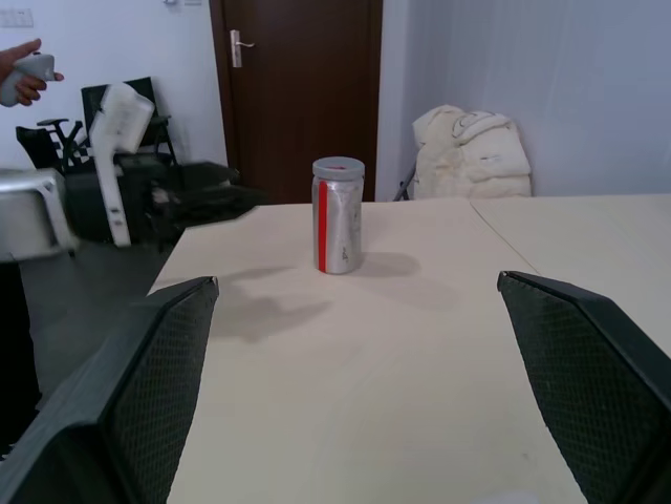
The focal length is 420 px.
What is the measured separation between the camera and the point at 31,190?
0.270 meters

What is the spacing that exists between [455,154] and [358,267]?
706mm

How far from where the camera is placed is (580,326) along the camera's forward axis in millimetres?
72

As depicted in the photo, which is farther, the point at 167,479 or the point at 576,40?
the point at 576,40

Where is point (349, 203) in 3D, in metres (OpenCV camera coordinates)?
(0.020, -0.047, 0.400)

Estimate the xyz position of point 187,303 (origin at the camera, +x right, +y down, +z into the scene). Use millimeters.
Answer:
(-28, 10, 81)

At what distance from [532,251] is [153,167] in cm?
41.7

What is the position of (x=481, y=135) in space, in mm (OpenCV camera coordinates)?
(382, -288, 1026)

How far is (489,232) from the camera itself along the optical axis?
0.531 m

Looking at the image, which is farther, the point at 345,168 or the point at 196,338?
the point at 345,168

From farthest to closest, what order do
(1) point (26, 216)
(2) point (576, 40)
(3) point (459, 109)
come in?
(3) point (459, 109), (2) point (576, 40), (1) point (26, 216)

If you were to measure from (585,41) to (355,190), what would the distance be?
0.745 m

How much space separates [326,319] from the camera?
1.207 ft

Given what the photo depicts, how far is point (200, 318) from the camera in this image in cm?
9.1

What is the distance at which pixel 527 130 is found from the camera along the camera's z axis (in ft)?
3.307

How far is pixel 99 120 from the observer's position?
27.5 centimetres

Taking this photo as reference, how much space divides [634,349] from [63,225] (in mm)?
321

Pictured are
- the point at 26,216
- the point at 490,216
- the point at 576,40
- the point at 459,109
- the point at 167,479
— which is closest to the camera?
the point at 167,479

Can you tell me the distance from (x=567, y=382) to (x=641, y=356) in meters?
0.015

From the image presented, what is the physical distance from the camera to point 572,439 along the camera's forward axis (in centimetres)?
7.4

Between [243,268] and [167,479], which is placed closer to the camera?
[167,479]

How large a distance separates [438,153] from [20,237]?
3.581 feet

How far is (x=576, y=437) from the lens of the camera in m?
0.073
